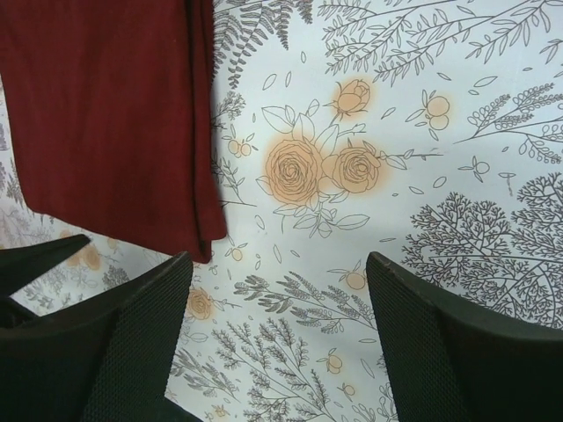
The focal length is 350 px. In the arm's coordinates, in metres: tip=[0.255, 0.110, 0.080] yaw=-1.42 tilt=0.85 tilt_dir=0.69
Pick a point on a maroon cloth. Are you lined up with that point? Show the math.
Maroon cloth: pixel (106, 78)
Spot straight below the gripper: (338, 229)
Gap right in the picture ~ -0.175 m
Gap up in the picture ~ 0.101 m
Picture right, in the arm's axes = (cos(yaw), sin(yaw)) = (cos(-1.42), sin(-1.42)) = (0.150, -0.989)
Picture up, in the arm's axes = (-sin(yaw), cos(yaw)) = (0.989, 0.150)
Move = gap right * picture right + gap up * picture up = -0.175 * (0.150, -0.989) + 0.101 * (0.989, 0.150) = (0.074, 0.188) m
Target = tip + move = (0.255, 0.110) + (0.074, 0.188) = (0.329, 0.298) m
Distance to move = sqrt(0.074**2 + 0.188**2) = 0.202 m
Lined up (within 0.02 m)? 0.202 >= 0.02, so no
